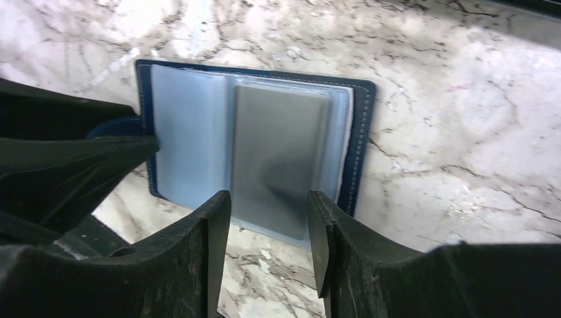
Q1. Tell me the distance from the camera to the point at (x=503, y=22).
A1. 117 millimeters

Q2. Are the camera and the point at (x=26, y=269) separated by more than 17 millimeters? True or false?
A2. true

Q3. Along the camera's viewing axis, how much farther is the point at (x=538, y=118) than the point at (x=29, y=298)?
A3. 87 millimeters

